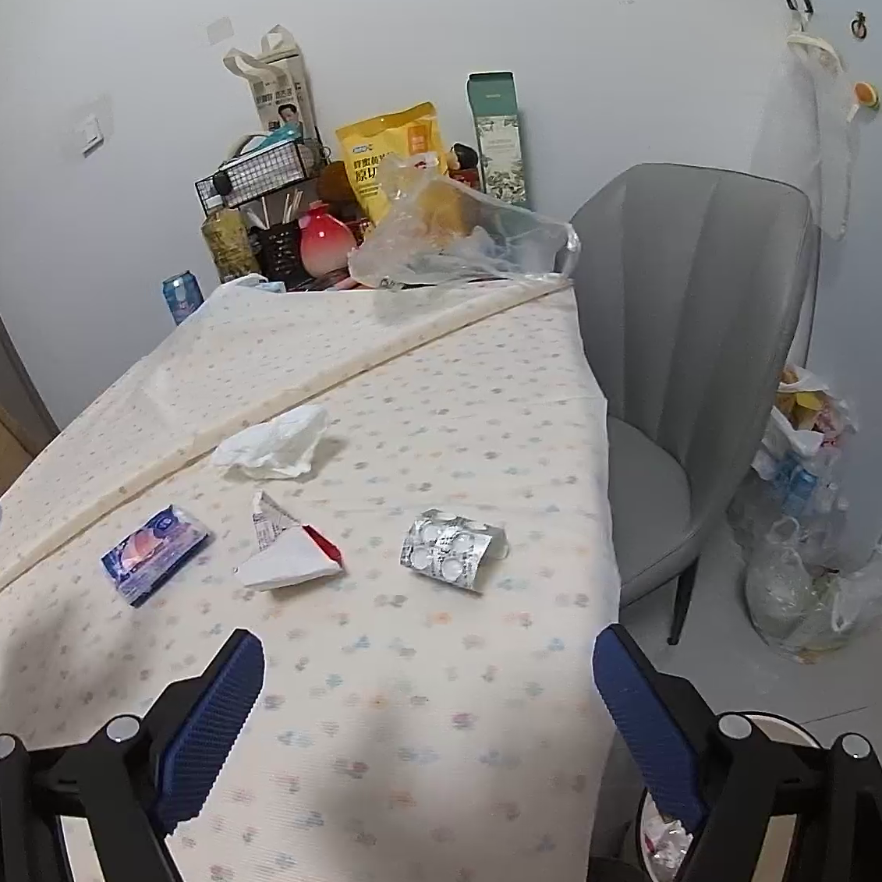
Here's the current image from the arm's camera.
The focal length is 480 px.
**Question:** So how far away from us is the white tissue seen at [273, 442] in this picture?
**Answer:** The camera is 31.9 cm from the white tissue seen at [273, 442].

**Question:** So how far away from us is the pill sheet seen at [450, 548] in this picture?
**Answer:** The camera is 22.4 cm from the pill sheet seen at [450, 548].

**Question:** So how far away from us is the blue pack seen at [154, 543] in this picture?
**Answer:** The camera is 28.0 cm from the blue pack seen at [154, 543].

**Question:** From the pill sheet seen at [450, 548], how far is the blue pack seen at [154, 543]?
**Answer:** I get 19.9 cm.

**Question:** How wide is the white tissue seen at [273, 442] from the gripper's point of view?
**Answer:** 4.4 cm or so.

